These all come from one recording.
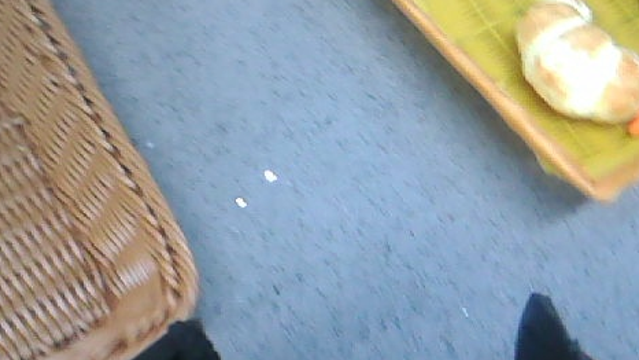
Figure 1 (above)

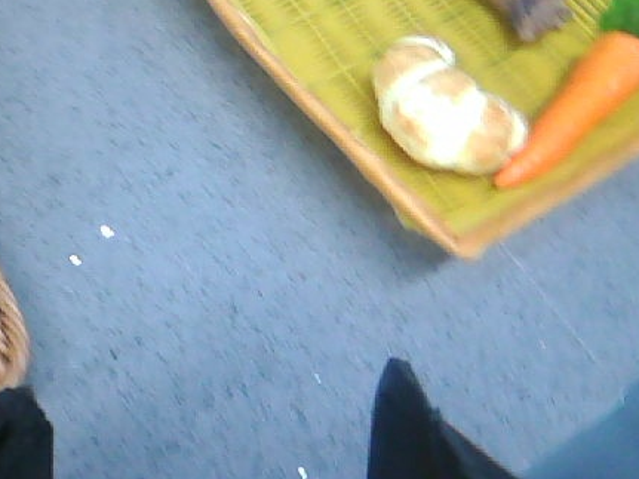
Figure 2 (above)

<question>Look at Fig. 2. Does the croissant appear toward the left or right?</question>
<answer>right</answer>
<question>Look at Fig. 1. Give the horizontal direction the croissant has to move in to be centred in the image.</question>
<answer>left</answer>
